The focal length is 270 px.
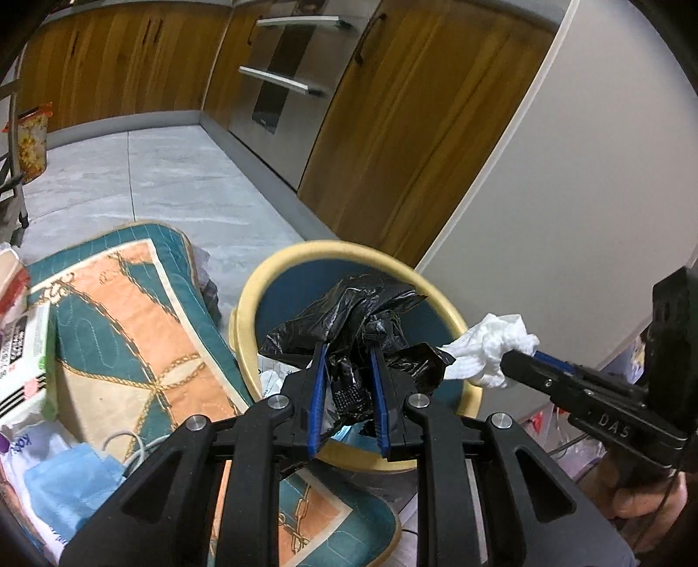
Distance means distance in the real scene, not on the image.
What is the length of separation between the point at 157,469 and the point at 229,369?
157mm

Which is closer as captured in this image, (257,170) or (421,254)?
(421,254)

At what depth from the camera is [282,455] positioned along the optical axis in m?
0.06

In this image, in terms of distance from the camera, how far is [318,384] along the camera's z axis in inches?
3.46

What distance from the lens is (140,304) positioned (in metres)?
0.19

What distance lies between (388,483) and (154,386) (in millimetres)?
409

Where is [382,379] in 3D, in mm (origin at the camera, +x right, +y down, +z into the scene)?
(13, 32, 88)

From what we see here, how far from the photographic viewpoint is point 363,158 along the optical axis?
1.750 feet

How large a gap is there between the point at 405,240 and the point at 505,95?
34.7 centimetres

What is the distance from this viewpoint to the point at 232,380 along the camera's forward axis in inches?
7.36

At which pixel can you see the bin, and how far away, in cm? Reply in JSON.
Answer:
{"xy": [279, 262], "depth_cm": 26.5}

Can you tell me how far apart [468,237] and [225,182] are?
2.774 ft

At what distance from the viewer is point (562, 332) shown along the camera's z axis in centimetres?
26.1

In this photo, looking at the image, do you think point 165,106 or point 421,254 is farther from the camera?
point 165,106

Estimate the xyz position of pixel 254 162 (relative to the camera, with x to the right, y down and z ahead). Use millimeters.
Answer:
(-322, -440, 847)

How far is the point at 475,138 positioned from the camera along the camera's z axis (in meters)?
0.36

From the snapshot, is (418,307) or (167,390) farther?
(418,307)

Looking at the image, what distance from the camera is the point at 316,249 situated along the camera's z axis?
1.002 ft
